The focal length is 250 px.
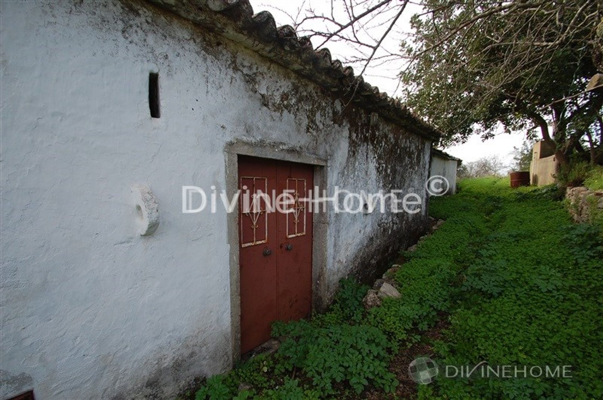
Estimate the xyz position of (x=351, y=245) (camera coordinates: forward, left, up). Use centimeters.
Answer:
(419, -83, -75)

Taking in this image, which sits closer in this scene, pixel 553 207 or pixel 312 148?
pixel 312 148

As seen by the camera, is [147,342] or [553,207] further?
[553,207]

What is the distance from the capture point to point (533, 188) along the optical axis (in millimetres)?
11141

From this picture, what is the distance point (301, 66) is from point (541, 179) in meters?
14.1

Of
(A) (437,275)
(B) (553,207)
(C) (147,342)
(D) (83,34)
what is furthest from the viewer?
(B) (553,207)

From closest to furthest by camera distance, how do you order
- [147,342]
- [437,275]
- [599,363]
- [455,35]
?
[147,342] < [599,363] < [455,35] < [437,275]

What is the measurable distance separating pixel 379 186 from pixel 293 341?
331 cm

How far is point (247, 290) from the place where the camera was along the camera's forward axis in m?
2.83

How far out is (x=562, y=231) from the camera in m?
5.39

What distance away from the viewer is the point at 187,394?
2.18 meters

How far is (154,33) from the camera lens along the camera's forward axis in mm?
1857

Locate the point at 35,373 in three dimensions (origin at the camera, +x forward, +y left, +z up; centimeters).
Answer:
(149, 158, -103)

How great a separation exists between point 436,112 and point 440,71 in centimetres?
57

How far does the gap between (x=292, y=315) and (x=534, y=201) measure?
33.9ft

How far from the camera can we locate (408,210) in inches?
251

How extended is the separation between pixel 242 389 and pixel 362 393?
1.13 metres

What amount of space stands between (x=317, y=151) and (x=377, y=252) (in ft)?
8.86

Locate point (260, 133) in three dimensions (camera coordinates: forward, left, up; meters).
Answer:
(2.62, 0.42, 0.69)

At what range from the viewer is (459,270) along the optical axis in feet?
14.8

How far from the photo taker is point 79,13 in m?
1.54

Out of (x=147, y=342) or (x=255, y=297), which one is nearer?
(x=147, y=342)

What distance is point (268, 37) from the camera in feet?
7.52
